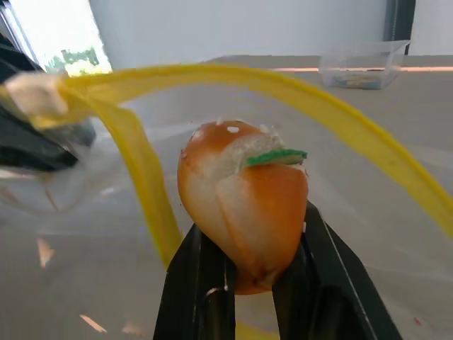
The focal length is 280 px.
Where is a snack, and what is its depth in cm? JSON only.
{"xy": [243, 187], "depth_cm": 5.9}
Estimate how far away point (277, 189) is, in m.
0.061
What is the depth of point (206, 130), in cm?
7.4
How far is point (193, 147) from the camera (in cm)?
6.9
